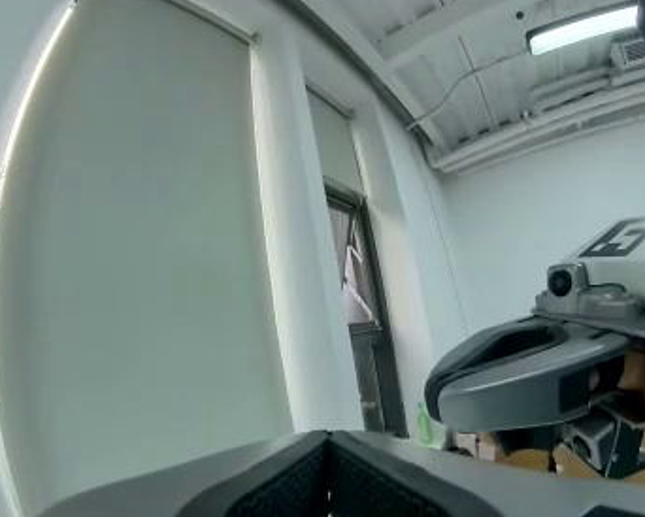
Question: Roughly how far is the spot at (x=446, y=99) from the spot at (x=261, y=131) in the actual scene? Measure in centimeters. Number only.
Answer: 168

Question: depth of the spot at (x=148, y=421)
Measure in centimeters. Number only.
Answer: 52

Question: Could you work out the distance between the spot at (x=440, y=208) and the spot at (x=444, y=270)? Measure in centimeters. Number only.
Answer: 67

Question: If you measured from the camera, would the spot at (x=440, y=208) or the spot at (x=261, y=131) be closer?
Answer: spot at (x=261, y=131)

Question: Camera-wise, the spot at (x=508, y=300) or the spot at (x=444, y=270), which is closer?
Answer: spot at (x=444, y=270)

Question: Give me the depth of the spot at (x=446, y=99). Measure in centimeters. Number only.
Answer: 199

